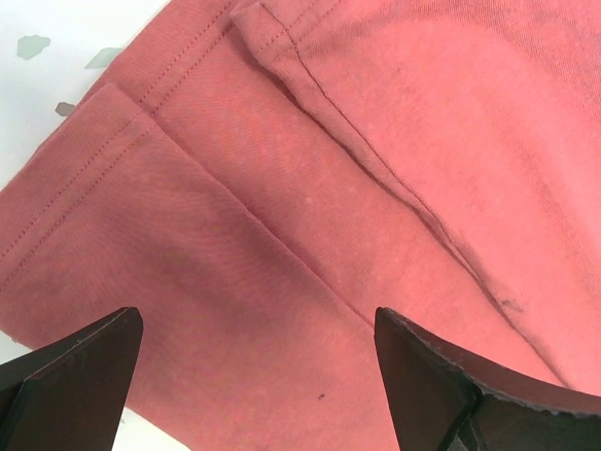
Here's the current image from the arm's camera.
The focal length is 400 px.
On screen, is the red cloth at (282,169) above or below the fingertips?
The red cloth at (282,169) appears above the fingertips in the picture.
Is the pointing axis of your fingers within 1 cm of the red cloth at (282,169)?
nope
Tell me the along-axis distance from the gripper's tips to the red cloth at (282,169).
The red cloth at (282,169) is 5.5 cm ahead.
